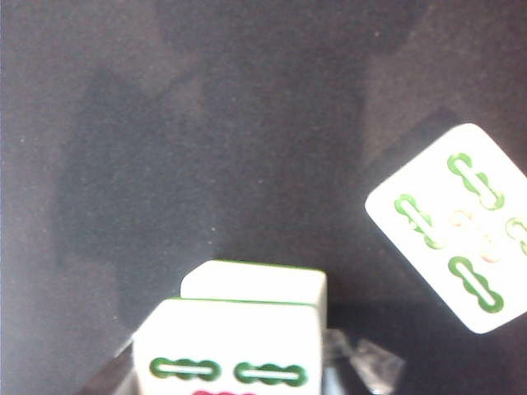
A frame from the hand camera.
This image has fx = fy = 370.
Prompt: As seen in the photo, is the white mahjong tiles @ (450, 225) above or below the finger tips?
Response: above

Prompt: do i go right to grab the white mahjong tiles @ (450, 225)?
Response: yes

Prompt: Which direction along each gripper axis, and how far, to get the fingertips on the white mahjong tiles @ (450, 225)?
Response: 5.5 cm right, 2.7 cm up, 1.6 cm forward

